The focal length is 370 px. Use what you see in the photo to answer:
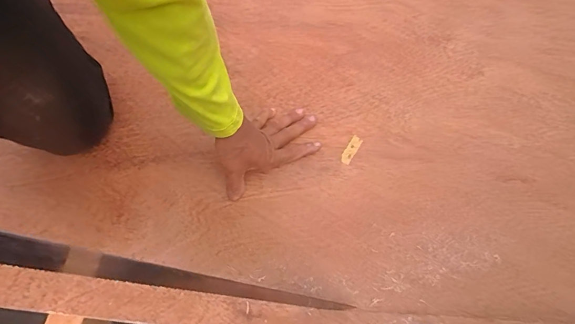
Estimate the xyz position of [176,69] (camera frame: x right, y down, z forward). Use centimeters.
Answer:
(-11.1, -9.2, 37.0)

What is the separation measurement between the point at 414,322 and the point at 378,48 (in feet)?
1.460

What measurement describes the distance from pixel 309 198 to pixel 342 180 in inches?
2.10

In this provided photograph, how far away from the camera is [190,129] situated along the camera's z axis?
0.585m

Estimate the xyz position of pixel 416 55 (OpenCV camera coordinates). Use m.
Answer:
(0.221, -0.182, 0.632)

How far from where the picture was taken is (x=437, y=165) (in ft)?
1.718

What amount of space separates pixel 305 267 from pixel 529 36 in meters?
0.564

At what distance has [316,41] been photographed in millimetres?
663

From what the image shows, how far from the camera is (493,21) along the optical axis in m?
0.668

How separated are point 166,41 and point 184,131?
10.08 inches

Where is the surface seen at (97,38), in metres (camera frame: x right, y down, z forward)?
(-0.358, -0.232, 0.696)

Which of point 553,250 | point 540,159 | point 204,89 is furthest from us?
point 540,159

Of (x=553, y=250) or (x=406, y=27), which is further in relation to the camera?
(x=406, y=27)

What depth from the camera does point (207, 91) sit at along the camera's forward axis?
1.354 ft

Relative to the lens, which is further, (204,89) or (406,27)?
(406,27)

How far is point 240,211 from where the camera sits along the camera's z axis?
51.1 cm

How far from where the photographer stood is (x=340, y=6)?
704mm

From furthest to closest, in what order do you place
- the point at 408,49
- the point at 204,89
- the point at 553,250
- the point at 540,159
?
the point at 408,49 > the point at 540,159 > the point at 553,250 > the point at 204,89

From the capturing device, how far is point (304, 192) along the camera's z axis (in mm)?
519

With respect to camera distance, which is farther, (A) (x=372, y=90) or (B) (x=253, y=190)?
(A) (x=372, y=90)

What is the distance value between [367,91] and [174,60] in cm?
33.9

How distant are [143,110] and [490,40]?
1.972 feet

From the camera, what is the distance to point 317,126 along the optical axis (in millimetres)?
571
